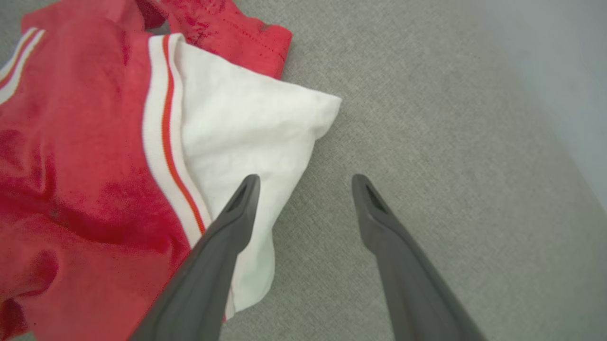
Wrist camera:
camera range to the white sleeve at (237, 132): 118 millimeters
camera range to the spot at pixel (285, 301): 165 millimeters
camera range to the spot at pixel (299, 239): 165 millimeters
camera range to the spot at pixel (130, 44): 107 millimeters
camera range to the spot at pixel (503, 151): 204 millimeters
